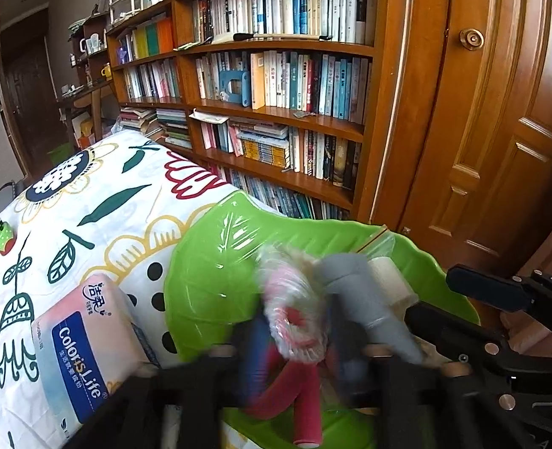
From the lens, the spot at pixel (204, 139) is about 1183 millimetres away.
The camera depth at the spot at pixel (169, 402) is 66 millimetres.
The spot at pixel (189, 207) and the spot at pixel (204, 139) sit about 1013 millimetres from each other.
